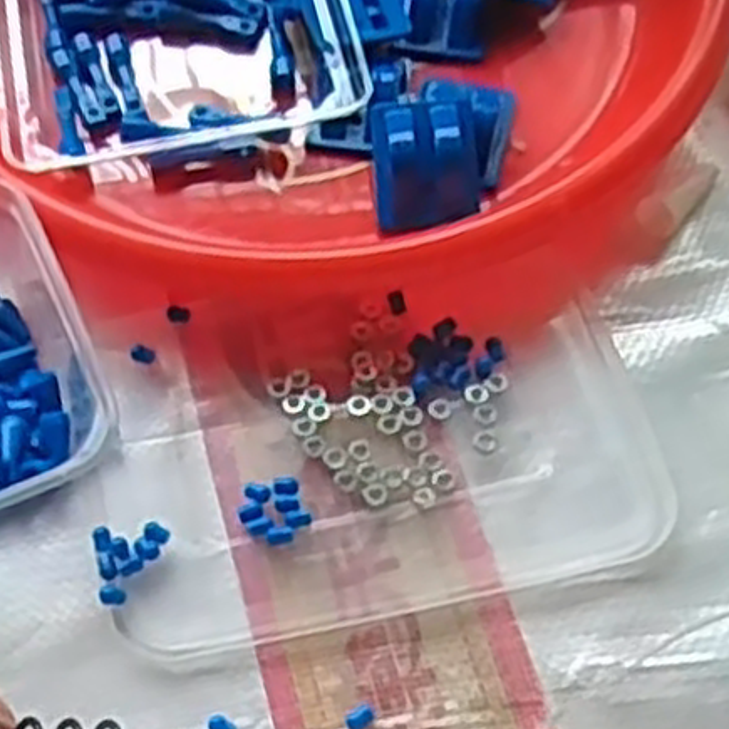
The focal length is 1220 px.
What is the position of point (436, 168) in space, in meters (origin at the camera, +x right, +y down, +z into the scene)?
(0.023, -0.064, 0.411)

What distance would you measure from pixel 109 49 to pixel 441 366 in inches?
6.98

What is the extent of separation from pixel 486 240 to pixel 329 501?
101 mm

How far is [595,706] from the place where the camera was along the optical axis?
13.37 inches

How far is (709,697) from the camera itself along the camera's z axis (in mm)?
343

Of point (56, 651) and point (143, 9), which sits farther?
point (143, 9)

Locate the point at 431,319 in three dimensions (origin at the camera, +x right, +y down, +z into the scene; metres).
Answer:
(0.021, -0.014, 0.396)

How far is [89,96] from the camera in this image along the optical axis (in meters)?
0.440

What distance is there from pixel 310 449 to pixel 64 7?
20.8cm

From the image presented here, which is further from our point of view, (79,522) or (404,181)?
(404,181)

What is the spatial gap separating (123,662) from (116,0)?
0.255 m

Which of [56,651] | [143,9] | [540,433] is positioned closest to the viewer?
[56,651]

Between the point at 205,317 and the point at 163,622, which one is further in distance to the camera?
the point at 205,317

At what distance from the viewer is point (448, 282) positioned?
15.74 inches

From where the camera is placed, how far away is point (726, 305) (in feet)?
1.351

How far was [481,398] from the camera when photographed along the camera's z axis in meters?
0.384

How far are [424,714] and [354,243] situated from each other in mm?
160

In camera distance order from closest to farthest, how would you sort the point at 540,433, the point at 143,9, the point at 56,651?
the point at 56,651 → the point at 540,433 → the point at 143,9

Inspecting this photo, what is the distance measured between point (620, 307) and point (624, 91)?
8.1cm

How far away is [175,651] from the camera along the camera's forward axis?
13.48 inches

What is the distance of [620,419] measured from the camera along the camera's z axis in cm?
38.4

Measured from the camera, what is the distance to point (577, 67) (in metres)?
0.459

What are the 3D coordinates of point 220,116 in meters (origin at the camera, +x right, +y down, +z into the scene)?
(-0.051, -0.088, 0.434)
